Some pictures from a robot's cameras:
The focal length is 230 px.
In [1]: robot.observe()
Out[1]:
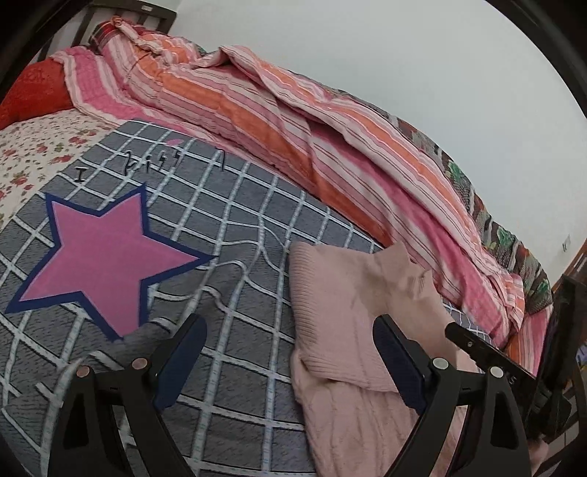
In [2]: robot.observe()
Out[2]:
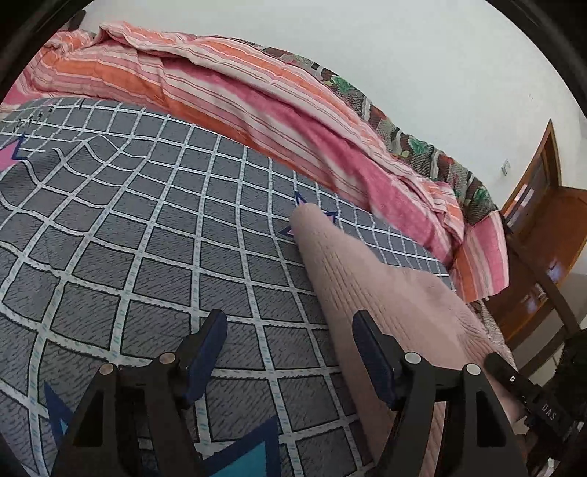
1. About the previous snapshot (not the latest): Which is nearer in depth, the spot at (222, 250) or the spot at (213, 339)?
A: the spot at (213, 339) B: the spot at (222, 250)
A
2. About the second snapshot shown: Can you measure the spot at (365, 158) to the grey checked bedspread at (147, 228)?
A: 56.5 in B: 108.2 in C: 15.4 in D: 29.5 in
C
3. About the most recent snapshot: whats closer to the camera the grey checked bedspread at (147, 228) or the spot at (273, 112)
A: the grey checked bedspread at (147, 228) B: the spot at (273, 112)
A
